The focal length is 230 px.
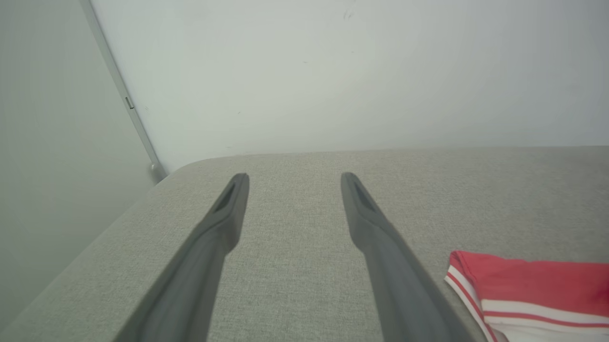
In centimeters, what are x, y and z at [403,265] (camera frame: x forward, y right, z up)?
(6.4, 2.7, -2.8)

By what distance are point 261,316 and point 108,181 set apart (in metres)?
0.69

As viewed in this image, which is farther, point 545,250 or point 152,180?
point 152,180

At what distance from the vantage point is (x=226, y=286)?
0.23 m

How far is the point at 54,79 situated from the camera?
1.646ft

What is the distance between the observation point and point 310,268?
238mm

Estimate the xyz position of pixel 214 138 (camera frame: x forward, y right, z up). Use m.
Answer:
(0.749, -0.290, 0.080)

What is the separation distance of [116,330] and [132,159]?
2.151 feet

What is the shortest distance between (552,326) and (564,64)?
0.65 m

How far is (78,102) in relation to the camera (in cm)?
55.9

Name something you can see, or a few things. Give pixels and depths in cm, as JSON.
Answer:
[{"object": "shirt", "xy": [533, 285], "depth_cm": 19.1}]

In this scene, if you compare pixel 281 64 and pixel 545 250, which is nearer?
pixel 545 250

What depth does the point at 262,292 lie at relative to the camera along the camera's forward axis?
0.725 feet

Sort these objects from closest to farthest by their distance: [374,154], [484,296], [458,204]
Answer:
[484,296], [458,204], [374,154]

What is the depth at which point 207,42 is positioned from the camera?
600 millimetres

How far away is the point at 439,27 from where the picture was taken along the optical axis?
0.51m

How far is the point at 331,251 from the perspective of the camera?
25.2 cm

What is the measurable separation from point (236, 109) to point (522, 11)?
0.72 meters
